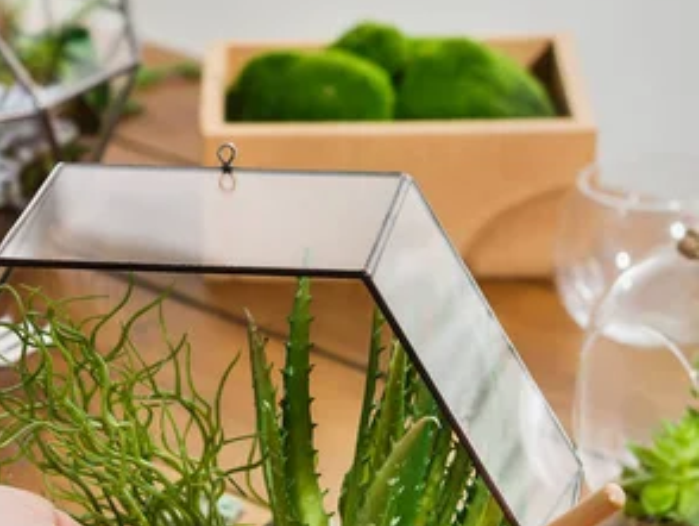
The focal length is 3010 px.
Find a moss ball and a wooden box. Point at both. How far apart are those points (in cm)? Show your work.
Moss ball: at (310, 89), depth ≈ 166.2 cm
Wooden box: at (438, 155), depth ≈ 163.2 cm
Gap across the image ≈ 7.8 cm
Depth gap = 166.2 - 163.2 = 3.0 cm
Total distance = sqrt(gap across the image^2 + depth gap^2) = sqrt(7.8^2 + 3.0^2) = 8.4 cm
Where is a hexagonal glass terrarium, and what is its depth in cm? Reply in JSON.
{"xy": [227, 477], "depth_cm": 118.3}
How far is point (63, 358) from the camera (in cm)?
118.1
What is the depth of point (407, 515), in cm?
113.3
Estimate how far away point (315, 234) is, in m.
1.135
